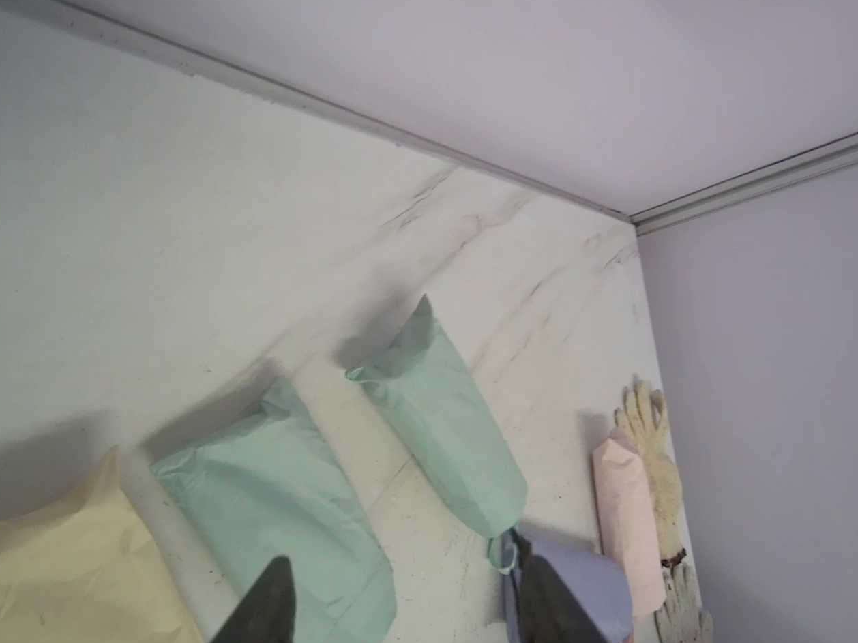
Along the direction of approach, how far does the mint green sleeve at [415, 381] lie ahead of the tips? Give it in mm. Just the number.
206
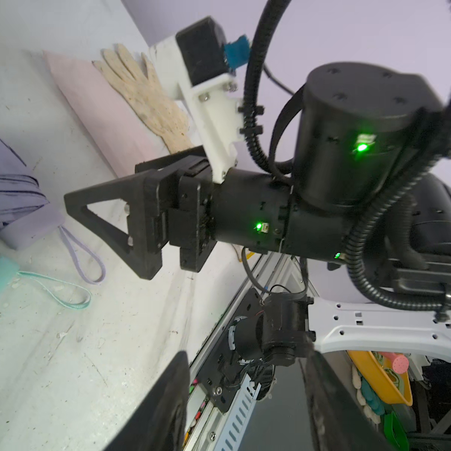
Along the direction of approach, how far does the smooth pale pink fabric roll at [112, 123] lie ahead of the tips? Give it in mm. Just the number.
319
